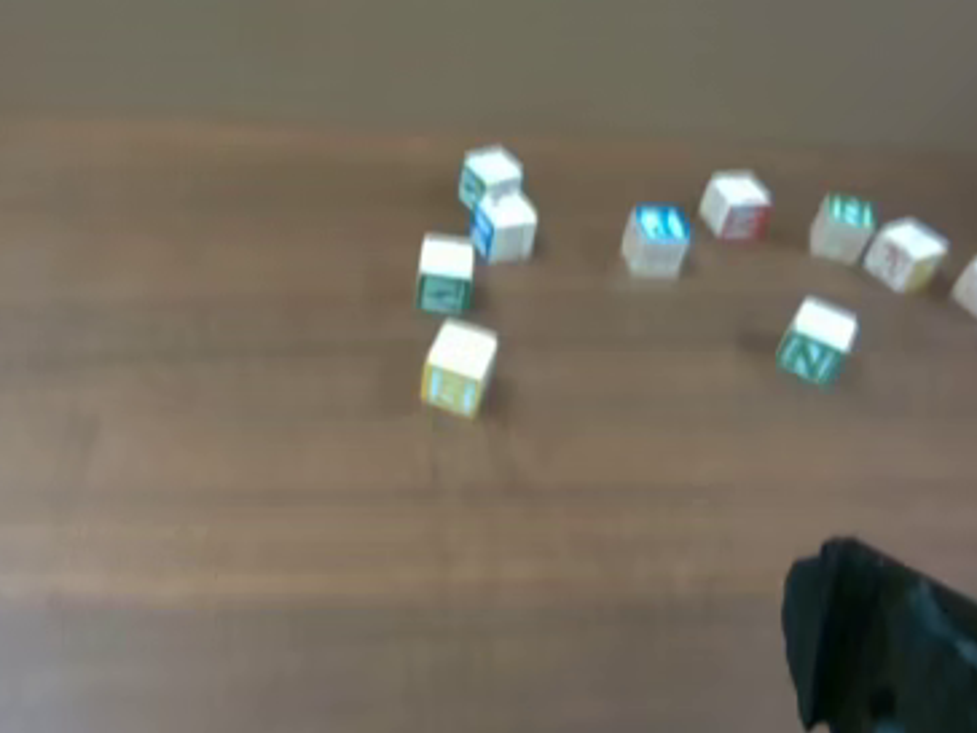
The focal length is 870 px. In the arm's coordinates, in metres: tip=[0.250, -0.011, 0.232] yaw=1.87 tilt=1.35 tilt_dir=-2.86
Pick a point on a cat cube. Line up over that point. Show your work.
Cat cube: at (463, 347)
Where the gripper would land: below the image
Gap right in the image ~ 0.054 m
Gap up in the image ~ 0.270 m
Image right, in the arm's axes = (cos(yaw), sin(yaw)) = (cos(1.87), sin(1.87)) = (-0.295, 0.956)
Image up, in the arm's axes = (-sin(yaw), cos(yaw)) = (-0.956, -0.295)
Move = gap right * image right + gap up * image up = 0.054 * (-0.295, 0.956) + 0.270 * (-0.956, -0.295) = (-0.274, -0.028) m
Goal = tip + move = (0.250, -0.011) + (-0.274, -0.028) = (-0.024, -0.039) m
Length of the move = sqrt((-0.274)**2 + (-0.028)**2) = 0.275 m
Lined up already (within 0.02 m)? 0.275 >= 0.02, so no
